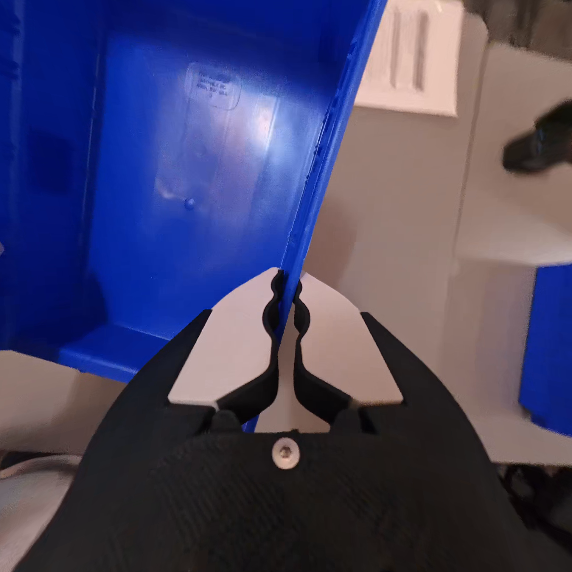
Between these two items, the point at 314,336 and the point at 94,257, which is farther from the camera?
the point at 94,257

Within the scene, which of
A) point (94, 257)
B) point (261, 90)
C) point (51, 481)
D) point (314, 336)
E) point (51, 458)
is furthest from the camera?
point (51, 458)

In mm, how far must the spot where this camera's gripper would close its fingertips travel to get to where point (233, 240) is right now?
83

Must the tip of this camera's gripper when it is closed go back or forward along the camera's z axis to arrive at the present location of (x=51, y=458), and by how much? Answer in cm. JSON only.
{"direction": "forward", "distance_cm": 19.5}

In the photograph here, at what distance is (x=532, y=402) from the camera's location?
42.6 cm

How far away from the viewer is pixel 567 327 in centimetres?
38.8

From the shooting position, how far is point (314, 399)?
0.235ft

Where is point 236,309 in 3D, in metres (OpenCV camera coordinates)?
(-0.020, 0.010, 0.096)

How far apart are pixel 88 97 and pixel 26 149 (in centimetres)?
6.4

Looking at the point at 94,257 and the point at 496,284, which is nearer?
the point at 94,257

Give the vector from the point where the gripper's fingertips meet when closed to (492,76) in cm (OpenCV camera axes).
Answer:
(36.2, -36.0, 27.5)

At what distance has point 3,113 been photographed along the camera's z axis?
0.146 metres

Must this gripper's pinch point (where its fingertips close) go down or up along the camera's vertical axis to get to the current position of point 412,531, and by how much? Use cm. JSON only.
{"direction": "down", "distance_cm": 4.8}

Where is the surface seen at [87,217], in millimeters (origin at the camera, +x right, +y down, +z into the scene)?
(-175, -60, 211)

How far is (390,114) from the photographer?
38.0cm

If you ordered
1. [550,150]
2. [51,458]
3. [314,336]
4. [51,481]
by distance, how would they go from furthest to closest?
[550,150]
[51,458]
[51,481]
[314,336]

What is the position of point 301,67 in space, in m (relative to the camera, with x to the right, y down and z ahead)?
(0.012, -0.159, 0.175)

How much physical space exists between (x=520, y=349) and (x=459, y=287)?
176 mm

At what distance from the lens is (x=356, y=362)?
0.244ft

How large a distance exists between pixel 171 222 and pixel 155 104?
3.54 inches

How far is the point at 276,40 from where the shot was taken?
0.171 m

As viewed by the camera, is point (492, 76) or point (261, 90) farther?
point (492, 76)

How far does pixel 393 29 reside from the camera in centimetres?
37.5

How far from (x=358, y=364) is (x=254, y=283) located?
59 mm

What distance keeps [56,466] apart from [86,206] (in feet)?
1.228

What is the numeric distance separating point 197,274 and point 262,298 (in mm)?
134

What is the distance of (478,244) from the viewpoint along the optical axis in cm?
43.0
